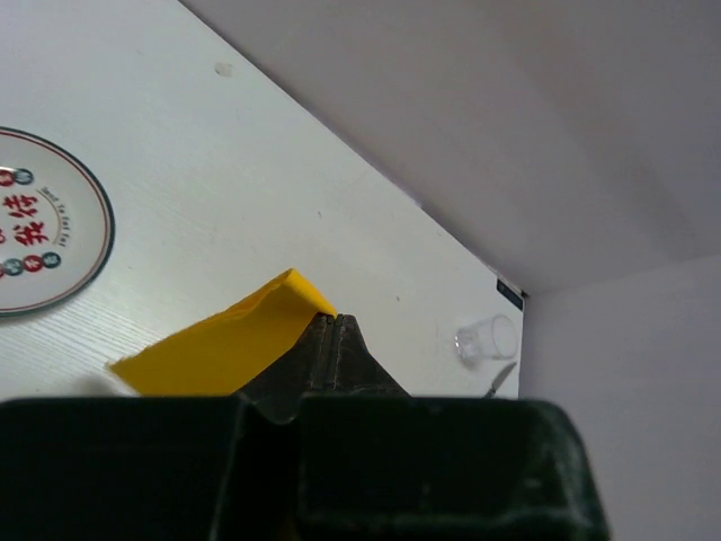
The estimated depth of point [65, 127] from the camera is 51 centimeters.
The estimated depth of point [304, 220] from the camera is 70 centimeters.
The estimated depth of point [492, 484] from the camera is 3 centimeters.
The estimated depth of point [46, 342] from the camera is 45 centimeters.
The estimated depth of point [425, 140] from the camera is 78 centimeters.
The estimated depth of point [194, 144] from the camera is 61 centimeters.
